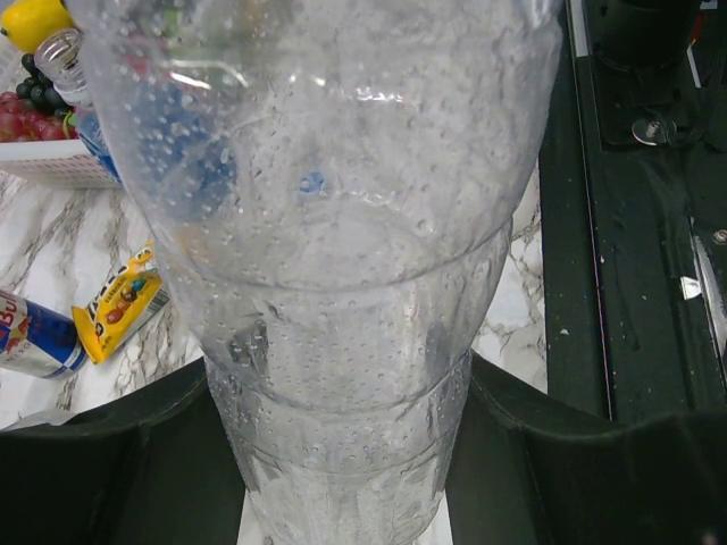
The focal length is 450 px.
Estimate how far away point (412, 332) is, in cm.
6.1
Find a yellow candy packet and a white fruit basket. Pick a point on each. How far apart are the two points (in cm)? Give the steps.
Yellow candy packet: at (132, 295), depth ≈ 36.8 cm
White fruit basket: at (64, 175), depth ≈ 44.2 cm
Offset in the image plane ≈ 16.0 cm
Depth offset = 44.2 - 36.8 = 7.4 cm
Distance = √(offset in the image plane² + depth offset²) = √(16.0² + 7.4²) = 17.6 cm
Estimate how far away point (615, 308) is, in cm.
29.9
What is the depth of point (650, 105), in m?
0.352
